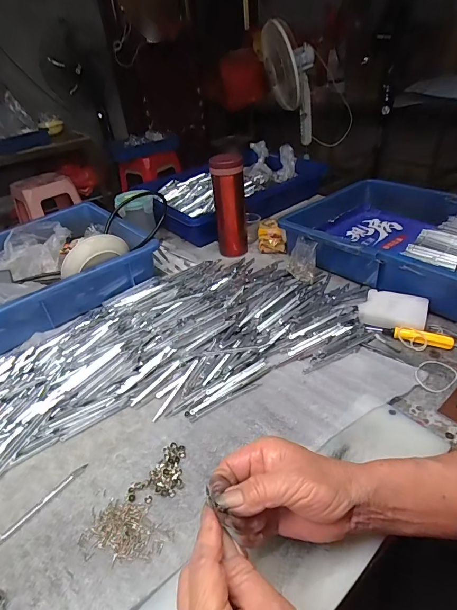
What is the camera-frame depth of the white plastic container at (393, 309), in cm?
50.8
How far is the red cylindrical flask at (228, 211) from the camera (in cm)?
68.8
